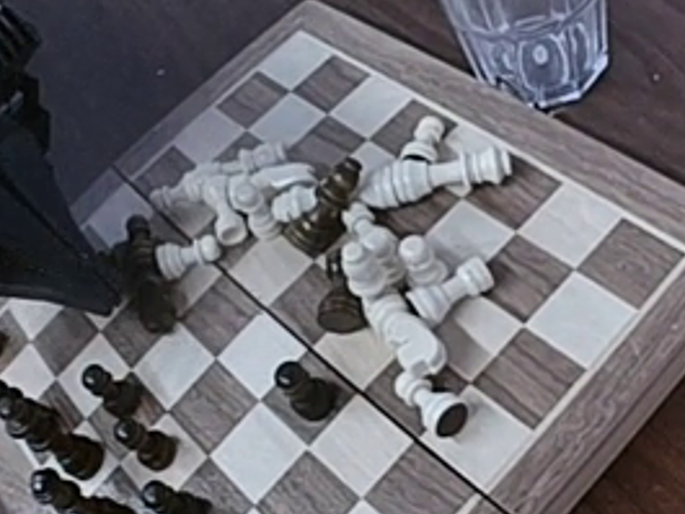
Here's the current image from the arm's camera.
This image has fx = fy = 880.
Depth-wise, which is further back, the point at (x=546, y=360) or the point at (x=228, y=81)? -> point at (x=228, y=81)
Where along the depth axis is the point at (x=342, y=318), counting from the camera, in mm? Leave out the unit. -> 336
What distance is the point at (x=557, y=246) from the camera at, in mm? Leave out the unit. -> 332
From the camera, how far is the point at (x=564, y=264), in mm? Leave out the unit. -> 326
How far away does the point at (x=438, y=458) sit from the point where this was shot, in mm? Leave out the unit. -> 302
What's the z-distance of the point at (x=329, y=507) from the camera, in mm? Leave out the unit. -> 305
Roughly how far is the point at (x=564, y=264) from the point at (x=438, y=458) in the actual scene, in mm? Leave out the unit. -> 89
